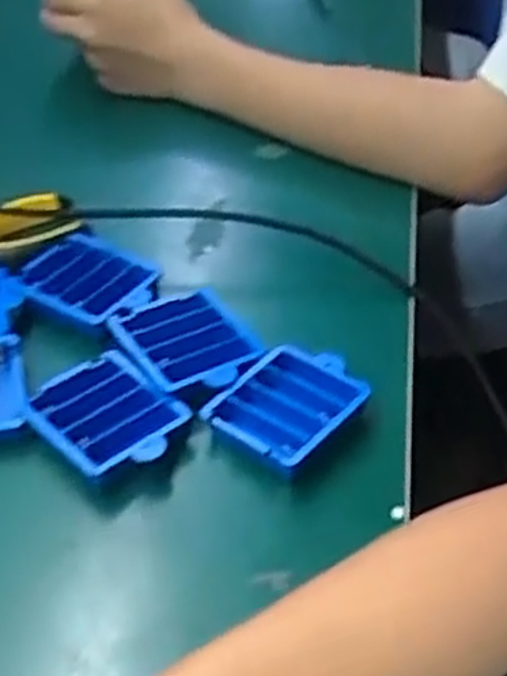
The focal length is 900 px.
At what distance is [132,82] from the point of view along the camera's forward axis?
2.357 feet

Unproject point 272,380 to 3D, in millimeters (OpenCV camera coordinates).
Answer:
(11, 24, 493)

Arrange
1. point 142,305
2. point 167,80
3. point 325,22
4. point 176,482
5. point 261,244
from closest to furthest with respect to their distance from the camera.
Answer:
point 176,482 < point 142,305 < point 261,244 < point 167,80 < point 325,22

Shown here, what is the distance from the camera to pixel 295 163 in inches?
26.16

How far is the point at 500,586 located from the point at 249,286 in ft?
0.992

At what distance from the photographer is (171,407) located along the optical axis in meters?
0.479

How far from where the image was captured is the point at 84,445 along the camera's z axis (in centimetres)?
46.3

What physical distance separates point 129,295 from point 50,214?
9.3 centimetres

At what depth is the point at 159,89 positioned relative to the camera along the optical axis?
719 millimetres

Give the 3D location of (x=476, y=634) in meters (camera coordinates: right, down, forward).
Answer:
(0.091, 0.121, 0.350)

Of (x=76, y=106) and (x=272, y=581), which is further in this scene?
(x=76, y=106)

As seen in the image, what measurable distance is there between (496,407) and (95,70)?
0.526m

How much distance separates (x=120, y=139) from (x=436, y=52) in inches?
20.04

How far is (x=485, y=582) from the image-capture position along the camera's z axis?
0.355 m

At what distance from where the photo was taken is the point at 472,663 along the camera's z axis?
0.350m

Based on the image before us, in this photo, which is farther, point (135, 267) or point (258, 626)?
point (135, 267)

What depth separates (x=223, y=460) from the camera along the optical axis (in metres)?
0.480

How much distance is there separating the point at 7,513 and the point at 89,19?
0.395 m

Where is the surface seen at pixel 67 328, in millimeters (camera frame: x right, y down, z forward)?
(-107, -4, 534)

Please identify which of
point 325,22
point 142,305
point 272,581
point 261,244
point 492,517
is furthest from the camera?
point 325,22

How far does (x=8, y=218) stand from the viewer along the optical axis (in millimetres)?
584

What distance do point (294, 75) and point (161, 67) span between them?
104 mm

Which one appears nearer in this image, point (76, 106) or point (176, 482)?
point (176, 482)
